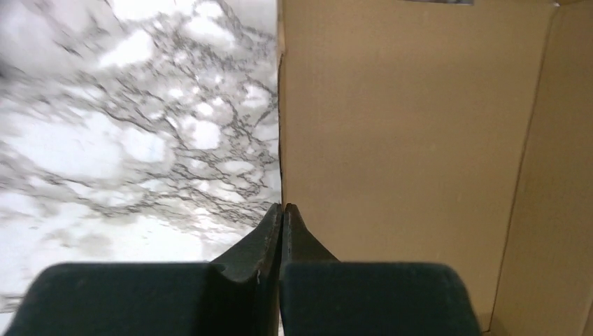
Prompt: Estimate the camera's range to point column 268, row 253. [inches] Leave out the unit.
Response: 3.4

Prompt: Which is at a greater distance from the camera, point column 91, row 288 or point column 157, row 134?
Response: point column 157, row 134

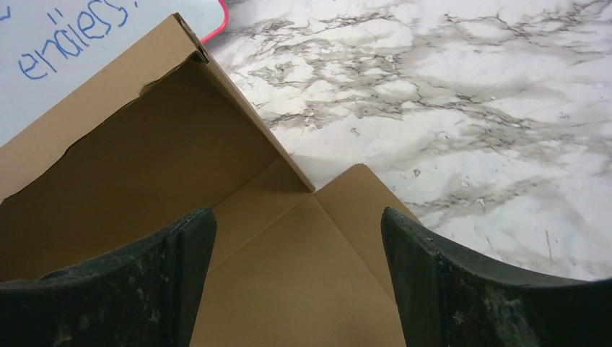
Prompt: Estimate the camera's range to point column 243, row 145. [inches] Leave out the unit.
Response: 11.6

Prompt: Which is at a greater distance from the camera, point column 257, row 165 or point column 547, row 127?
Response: point column 257, row 165

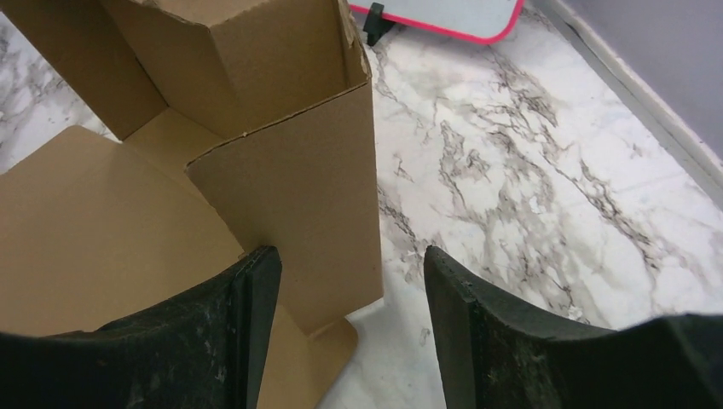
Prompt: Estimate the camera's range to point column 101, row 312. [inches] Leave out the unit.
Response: 10.8

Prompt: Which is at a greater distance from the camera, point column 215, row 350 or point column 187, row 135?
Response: point column 187, row 135

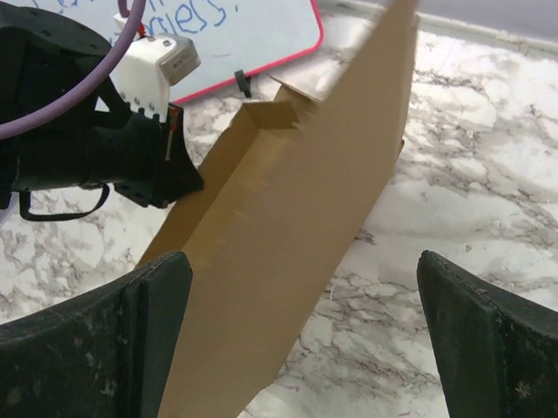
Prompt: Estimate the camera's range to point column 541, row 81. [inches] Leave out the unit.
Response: 18.6

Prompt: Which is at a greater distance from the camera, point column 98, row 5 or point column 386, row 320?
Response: point column 98, row 5

